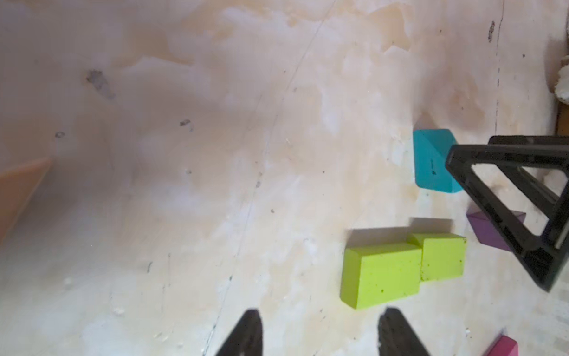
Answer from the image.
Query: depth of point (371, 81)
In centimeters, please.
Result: 19
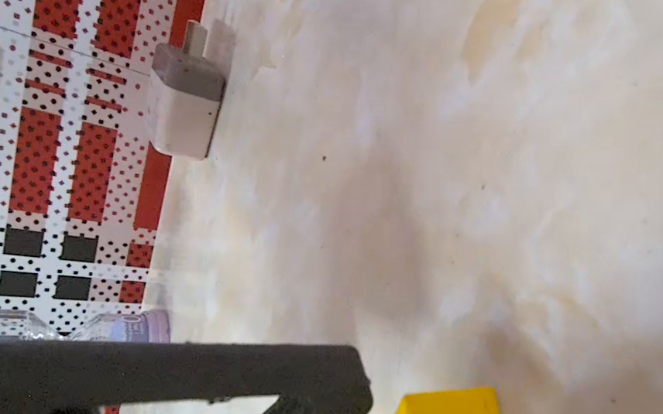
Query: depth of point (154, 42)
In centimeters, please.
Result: 41
